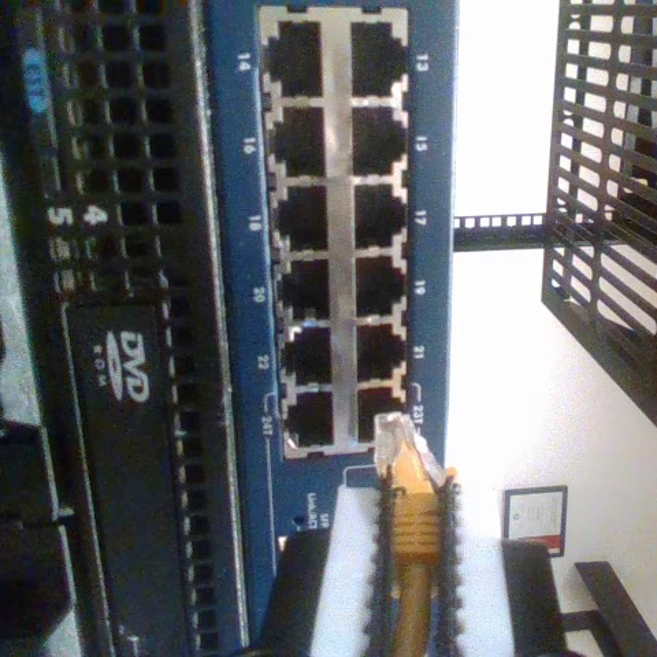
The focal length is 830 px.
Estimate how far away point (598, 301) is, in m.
0.501
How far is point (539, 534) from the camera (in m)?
3.055
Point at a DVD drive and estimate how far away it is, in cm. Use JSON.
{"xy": [129, 412], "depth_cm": 15.1}
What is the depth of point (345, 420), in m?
0.174
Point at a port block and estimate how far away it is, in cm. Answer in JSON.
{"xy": [336, 233], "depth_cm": 15.8}
